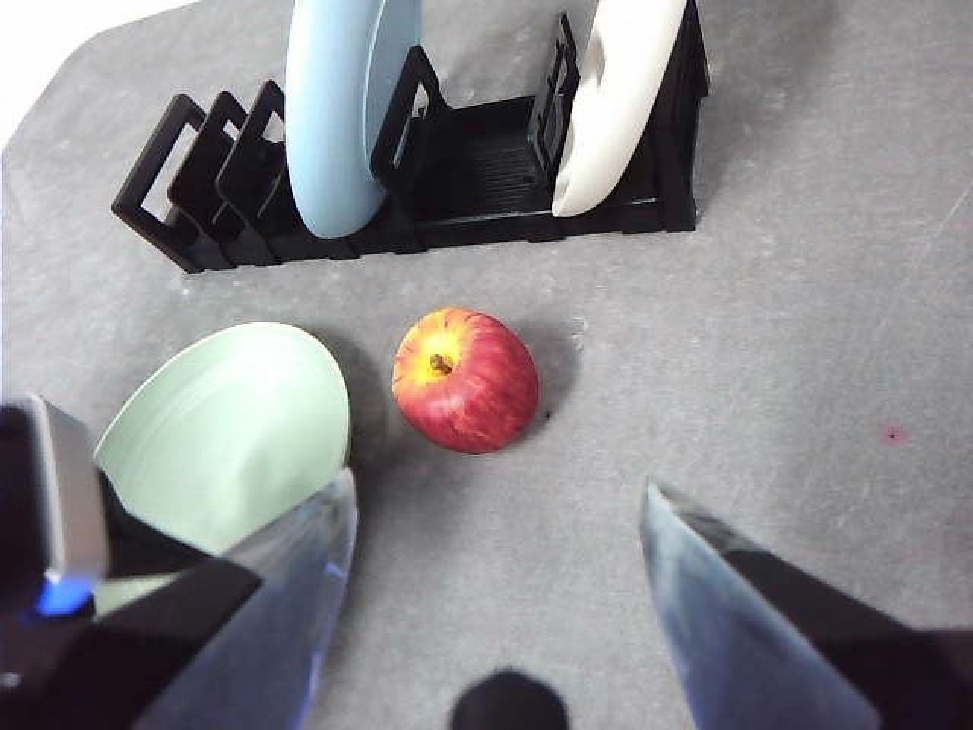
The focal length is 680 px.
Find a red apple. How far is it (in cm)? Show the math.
Pixel: (464, 382)
Edges: (404, 335), (526, 426)
Size in pixels = sqrt((526 - 404)^2 + (426 - 335)^2) = 152 px
Real size ≈ 7.6 cm
Distance from the camera = focal length * real size / size in pixels = 680 * 7.6 / 152 = 34.0 cm
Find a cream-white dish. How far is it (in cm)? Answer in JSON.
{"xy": [624, 92], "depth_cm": 28.5}
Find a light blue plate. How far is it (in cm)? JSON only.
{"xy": [351, 107], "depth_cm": 35.4}
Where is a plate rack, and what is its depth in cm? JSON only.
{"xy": [473, 169], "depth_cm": 47.2}
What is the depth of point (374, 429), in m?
0.406
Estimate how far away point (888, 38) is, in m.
0.400
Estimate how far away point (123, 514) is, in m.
0.255
